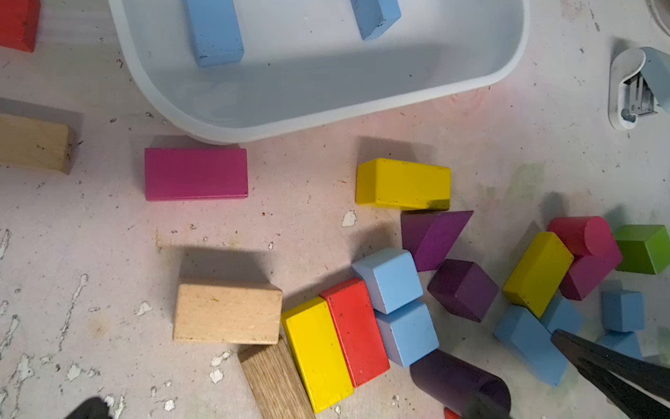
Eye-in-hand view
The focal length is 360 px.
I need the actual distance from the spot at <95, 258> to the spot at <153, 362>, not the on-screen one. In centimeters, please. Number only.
6.6

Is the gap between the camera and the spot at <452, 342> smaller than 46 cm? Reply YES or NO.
YES.

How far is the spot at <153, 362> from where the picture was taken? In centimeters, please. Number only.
20.1

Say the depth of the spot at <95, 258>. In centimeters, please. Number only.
18.9

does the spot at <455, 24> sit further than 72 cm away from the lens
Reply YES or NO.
NO.

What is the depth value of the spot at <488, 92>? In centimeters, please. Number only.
31.5

